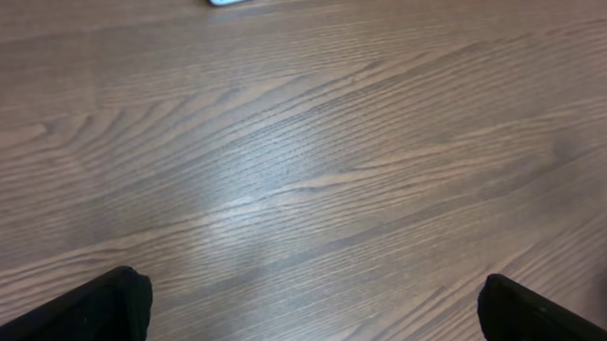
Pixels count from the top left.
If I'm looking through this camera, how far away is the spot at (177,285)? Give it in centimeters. I'd estimate 34 cm.
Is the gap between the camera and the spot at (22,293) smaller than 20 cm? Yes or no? No
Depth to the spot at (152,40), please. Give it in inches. Roughly 15 in.
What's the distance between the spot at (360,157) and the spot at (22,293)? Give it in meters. The distance is about 0.35 m.
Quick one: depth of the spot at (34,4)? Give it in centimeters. Somewhere near 35 cm.
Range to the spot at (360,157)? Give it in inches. 16 in.
